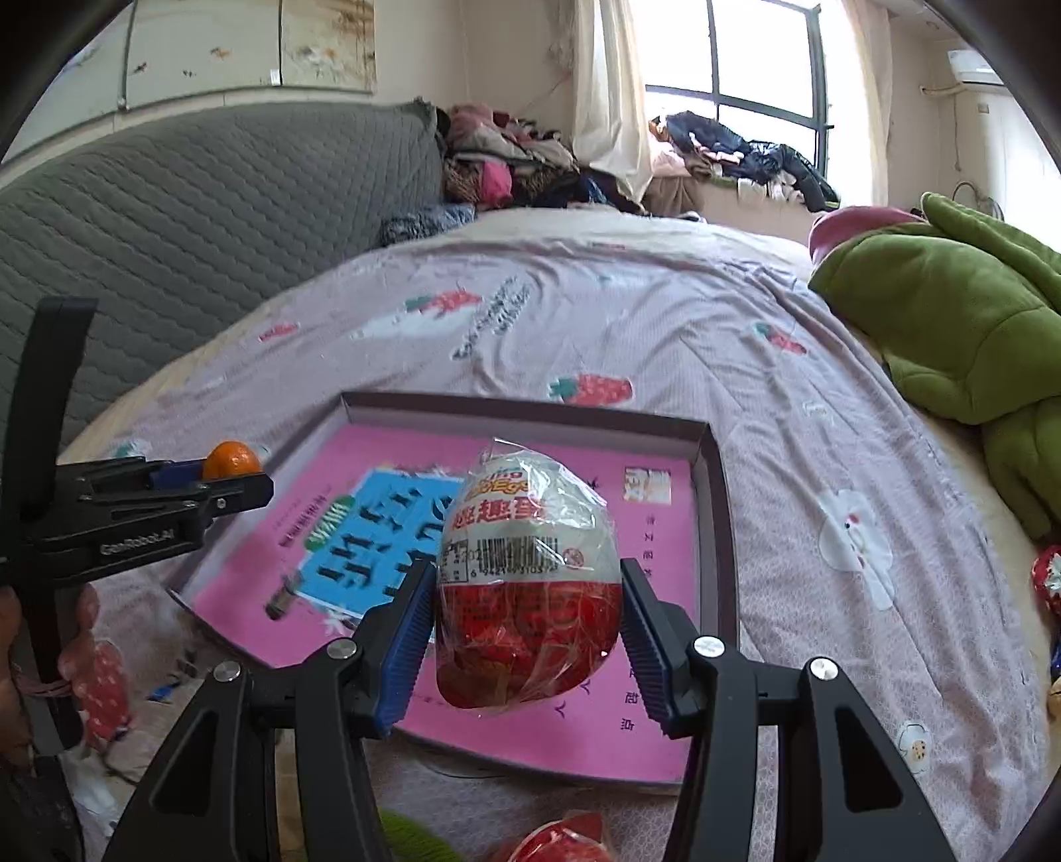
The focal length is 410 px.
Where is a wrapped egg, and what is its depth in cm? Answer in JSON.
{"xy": [531, 577], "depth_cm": 9.1}
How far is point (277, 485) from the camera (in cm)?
26.3
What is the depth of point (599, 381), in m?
0.365
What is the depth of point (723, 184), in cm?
187.9
